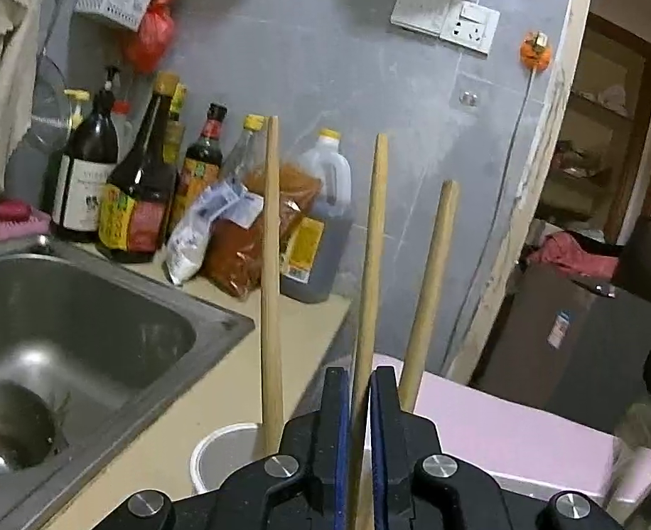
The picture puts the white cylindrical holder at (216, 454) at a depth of 12.3 cm.
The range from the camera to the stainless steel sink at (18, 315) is 47.9 cm.
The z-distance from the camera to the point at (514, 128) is 64.1 cm.
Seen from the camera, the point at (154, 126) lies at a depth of 54.8 cm.
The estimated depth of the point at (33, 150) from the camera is 54.7 cm.
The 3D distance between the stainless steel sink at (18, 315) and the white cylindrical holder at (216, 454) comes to 52.1 cm.
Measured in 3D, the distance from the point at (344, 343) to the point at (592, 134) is 180.3 cm.
